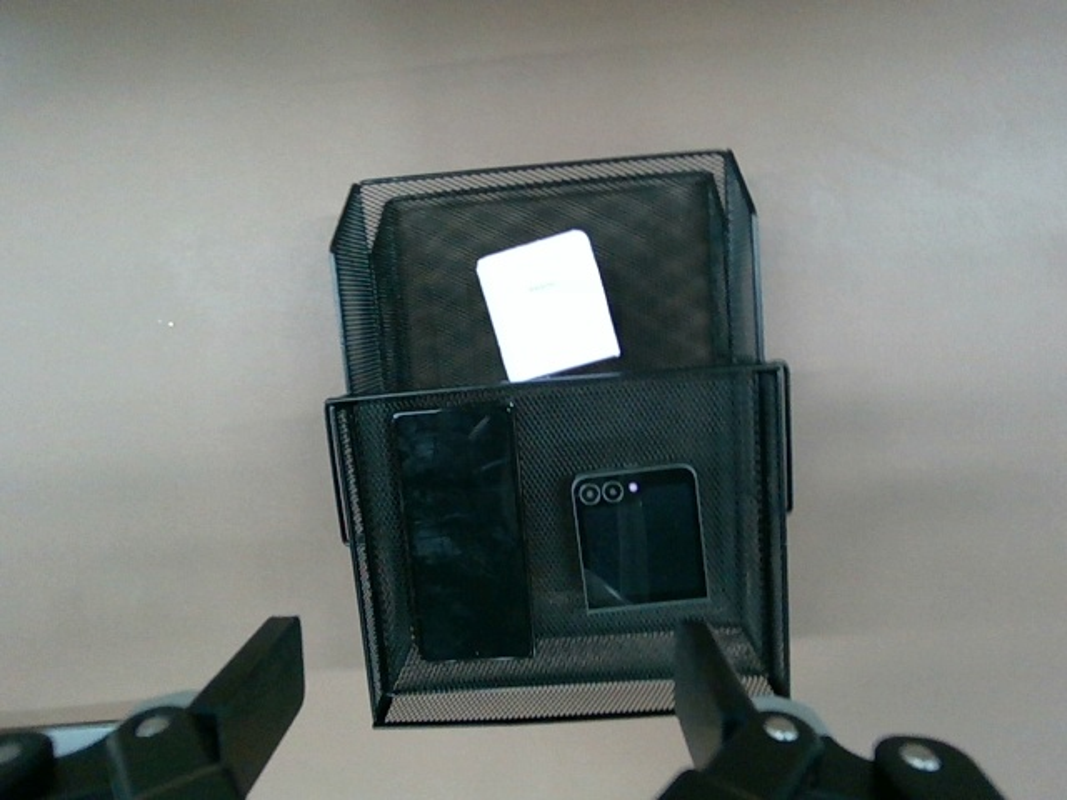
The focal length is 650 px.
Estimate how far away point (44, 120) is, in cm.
49.4
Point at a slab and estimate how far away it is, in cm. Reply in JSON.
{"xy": [464, 530], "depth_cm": 38.0}
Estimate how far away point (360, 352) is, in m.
0.400
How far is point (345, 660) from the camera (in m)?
0.542
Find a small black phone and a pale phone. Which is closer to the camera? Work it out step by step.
Small black phone: pixel (639, 539), depth ≈ 37.1 cm
Pale phone: pixel (549, 305), depth ≈ 41.3 cm
Depths: 37.1 < 41.3
Closer: small black phone
